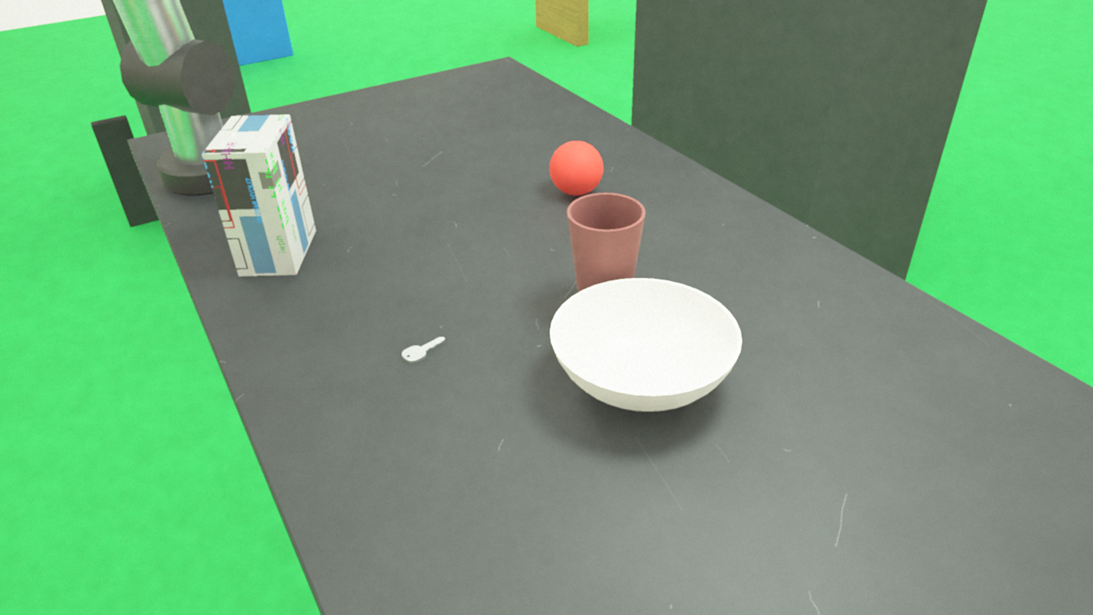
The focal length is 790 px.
which nearer the bowl at (645, 343) or the ball at (576, 168) - The bowl.
the box at (261, 194) / the bowl at (645, 343) distance - 17.4in.
the box at (261, 194) distance from lens - 33.8in.
distance from the cup at (604, 246) to the ball at (576, 168) - 10.3in.
the point at (294, 259) farther than the point at (599, 332) by - 4.9in.
